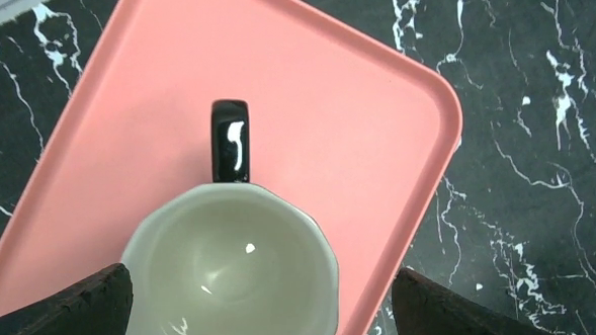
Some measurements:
Q: Say whether the pink tray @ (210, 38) is less than 300 mm from the pincer tips. (Y/N)
A: Y
